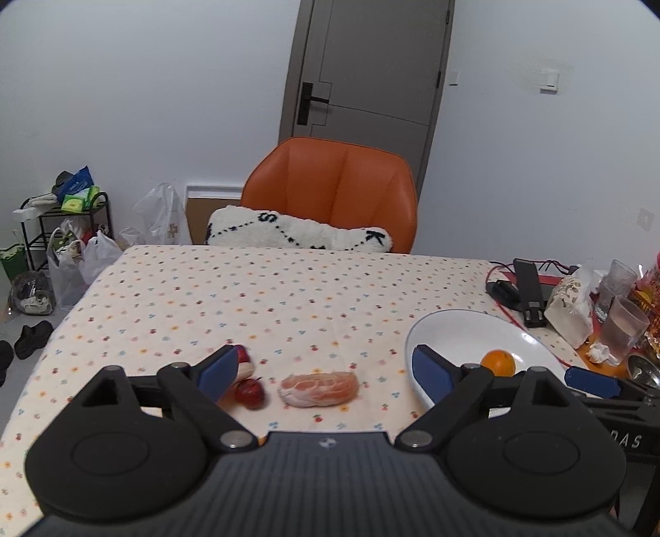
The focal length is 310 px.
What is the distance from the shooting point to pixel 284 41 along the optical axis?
1.229 m

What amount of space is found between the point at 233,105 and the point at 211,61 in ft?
0.939

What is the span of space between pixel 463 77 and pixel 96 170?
2.111 m

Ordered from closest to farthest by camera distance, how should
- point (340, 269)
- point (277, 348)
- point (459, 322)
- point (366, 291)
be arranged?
point (277, 348) < point (459, 322) < point (366, 291) < point (340, 269)

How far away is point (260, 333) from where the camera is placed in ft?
1.056

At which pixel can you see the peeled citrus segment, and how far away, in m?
(319, 389), 0.241 m

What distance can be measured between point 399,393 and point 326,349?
89 mm

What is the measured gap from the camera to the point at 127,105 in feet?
3.948

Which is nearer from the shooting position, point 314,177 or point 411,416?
point 411,416

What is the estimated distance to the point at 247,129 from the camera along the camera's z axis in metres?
1.447

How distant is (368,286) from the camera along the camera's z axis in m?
0.444

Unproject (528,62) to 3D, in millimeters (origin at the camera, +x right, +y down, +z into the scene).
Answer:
(829, -882, 825)

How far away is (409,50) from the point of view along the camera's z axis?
52.53 inches

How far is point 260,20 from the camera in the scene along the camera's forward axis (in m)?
1.140

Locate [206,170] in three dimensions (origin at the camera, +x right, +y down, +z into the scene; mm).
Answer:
(-657, -575, 1510)

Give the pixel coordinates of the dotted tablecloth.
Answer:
(247, 297)

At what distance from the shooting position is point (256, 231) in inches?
28.78

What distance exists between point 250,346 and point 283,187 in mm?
604

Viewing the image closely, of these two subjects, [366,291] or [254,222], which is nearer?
[366,291]
